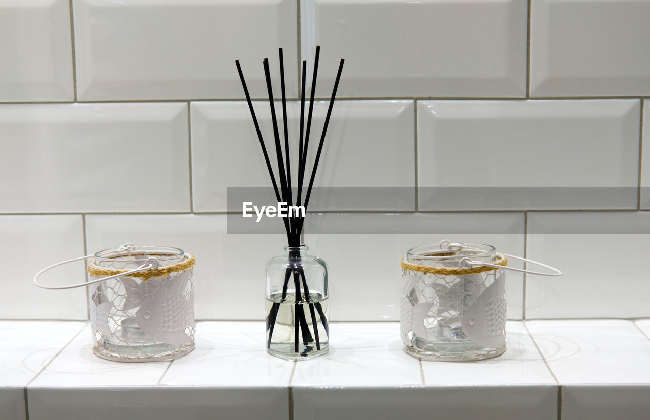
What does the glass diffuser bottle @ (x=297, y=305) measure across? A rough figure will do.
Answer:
Close to 5 cm.
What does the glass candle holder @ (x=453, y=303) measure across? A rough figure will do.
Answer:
Close to 9 cm.
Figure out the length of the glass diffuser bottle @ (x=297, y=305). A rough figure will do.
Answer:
I'd guess 9 cm.
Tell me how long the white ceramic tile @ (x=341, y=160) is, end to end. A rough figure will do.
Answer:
It's 20 cm long.
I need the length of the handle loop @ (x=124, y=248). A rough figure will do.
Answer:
Somewhere around 10 cm.
